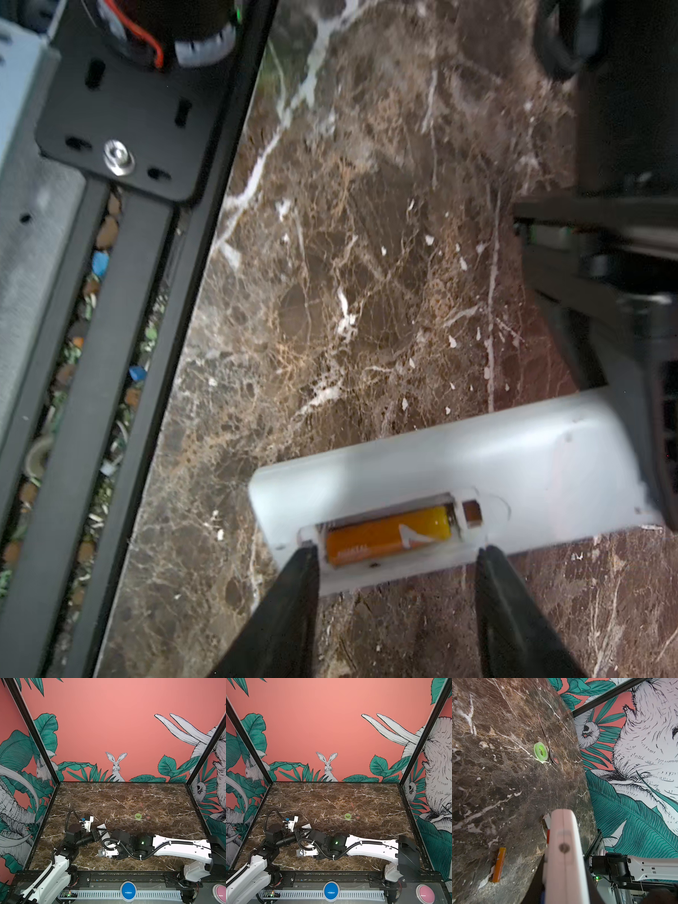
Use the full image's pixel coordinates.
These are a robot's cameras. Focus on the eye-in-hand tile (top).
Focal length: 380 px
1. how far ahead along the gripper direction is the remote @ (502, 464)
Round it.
3 cm
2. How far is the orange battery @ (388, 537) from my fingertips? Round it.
3 cm
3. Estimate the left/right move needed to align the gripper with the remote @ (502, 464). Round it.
right by 4 cm
